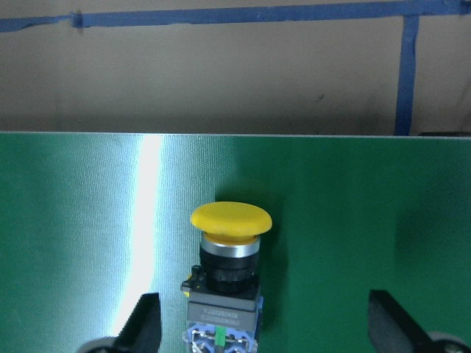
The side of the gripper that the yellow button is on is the left.
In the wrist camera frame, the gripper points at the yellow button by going up.
